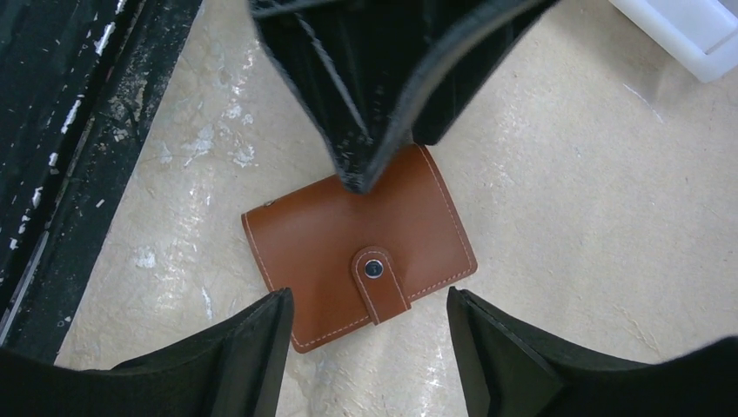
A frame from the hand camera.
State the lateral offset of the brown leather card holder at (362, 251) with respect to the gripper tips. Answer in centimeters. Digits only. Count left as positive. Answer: 0.5
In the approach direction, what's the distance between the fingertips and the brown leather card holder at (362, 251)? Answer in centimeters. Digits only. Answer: 3.4
